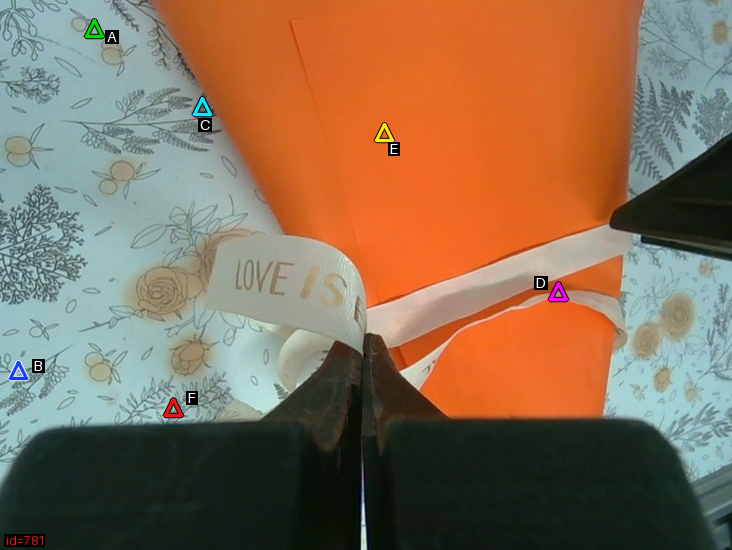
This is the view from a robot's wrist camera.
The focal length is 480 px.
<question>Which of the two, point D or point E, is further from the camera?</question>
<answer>point D</answer>
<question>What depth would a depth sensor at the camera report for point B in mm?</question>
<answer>235</answer>
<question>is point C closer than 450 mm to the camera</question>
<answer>yes</answer>
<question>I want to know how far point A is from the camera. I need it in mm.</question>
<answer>245</answer>
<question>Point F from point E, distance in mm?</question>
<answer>191</answer>
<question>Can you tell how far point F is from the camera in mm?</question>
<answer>261</answer>
